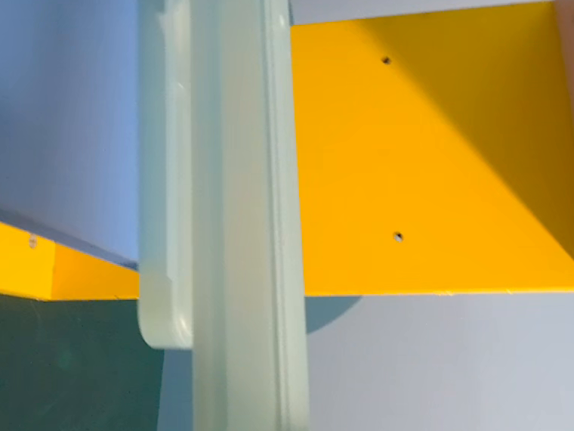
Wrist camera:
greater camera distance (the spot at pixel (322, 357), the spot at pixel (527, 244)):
the spot at pixel (322, 357)
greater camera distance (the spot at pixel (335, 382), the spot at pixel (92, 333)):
the spot at pixel (335, 382)
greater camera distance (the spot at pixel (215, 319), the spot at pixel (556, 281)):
the spot at pixel (556, 281)
